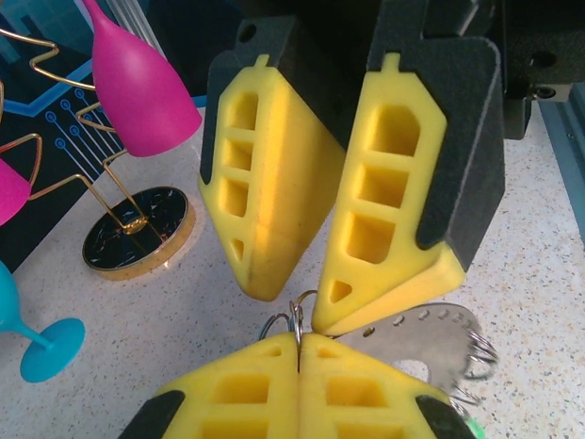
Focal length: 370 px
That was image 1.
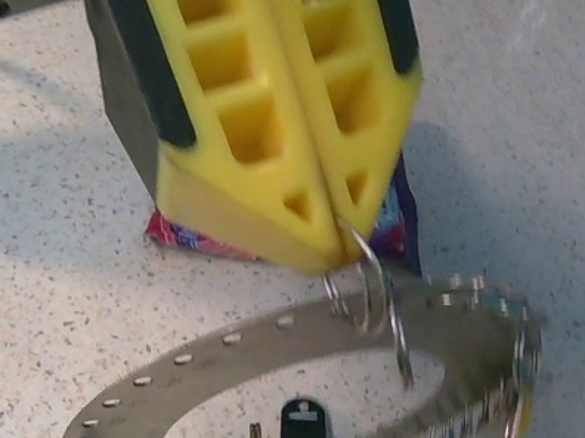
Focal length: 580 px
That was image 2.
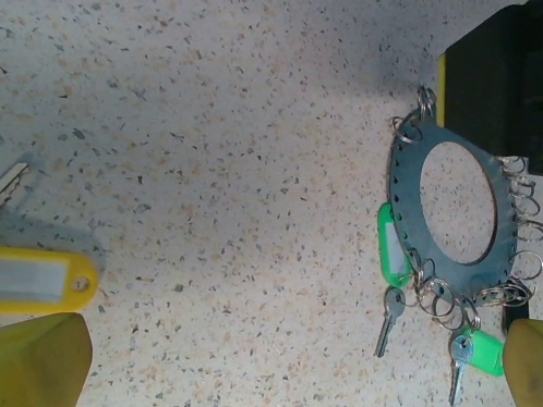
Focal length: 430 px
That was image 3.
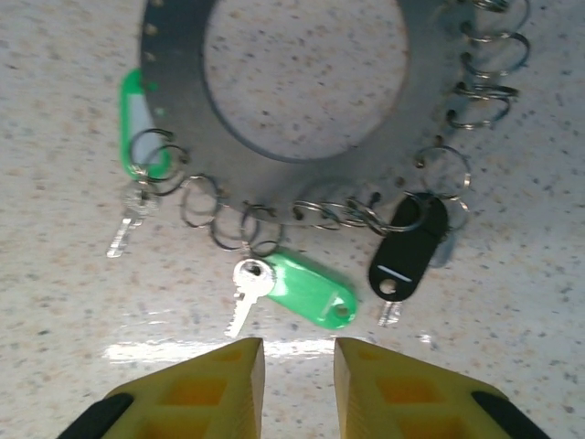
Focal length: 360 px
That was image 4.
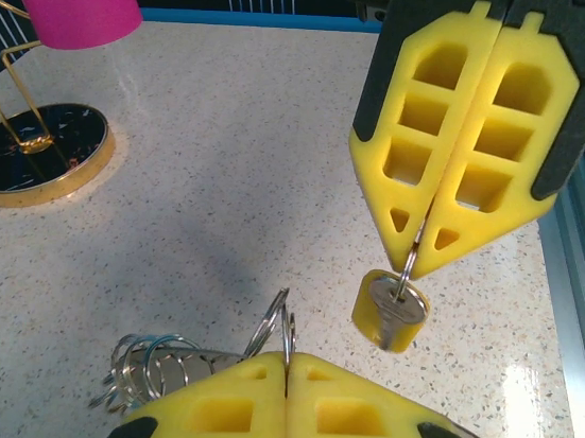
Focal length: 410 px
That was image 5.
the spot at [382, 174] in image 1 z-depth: 7.7 centimeters
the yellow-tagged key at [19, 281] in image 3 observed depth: 15.1 centimeters
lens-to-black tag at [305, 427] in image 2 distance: 27.8 centimeters
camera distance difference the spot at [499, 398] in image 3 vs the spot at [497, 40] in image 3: 11.6 centimeters
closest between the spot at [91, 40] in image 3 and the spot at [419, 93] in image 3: The spot at [91, 40] in image 3
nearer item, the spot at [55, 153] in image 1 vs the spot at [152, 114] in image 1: The spot at [152, 114] in image 1
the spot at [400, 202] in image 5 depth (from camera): 10.4 centimeters
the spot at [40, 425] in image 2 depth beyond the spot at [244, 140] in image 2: 16.4 centimeters
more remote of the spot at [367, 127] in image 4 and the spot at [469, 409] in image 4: The spot at [367, 127] in image 4
